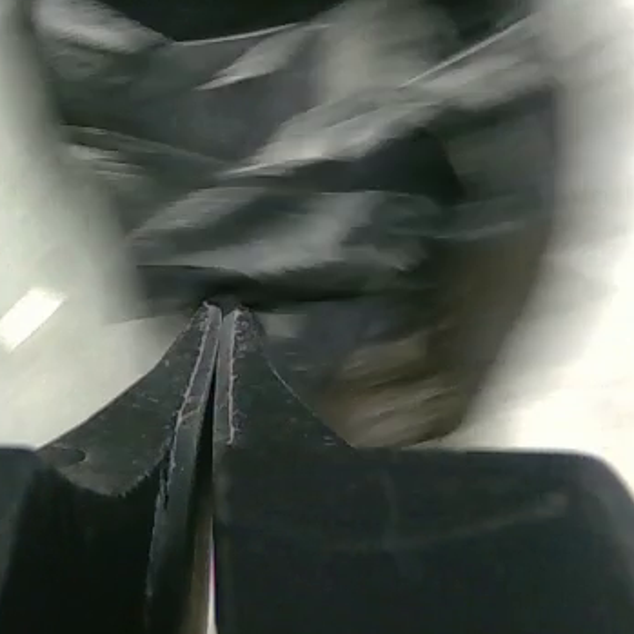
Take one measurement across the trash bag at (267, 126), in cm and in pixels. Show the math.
Actual size ≈ 16.2 cm
Edge pixels: (64, 126), (554, 126)
Size in the image = 554 - 64 = 490 px
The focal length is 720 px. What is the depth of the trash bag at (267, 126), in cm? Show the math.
Distance = focal length · actual size / size in the image = 720 · 16.2 / 490 = 23.8 cm
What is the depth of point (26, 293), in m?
0.206
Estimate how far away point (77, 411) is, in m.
0.209
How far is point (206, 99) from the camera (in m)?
0.213
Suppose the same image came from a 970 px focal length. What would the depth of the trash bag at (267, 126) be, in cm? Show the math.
Distance = focal length · actual size / size in the image = 970 · 16.2 / 490 = 32.1 cm
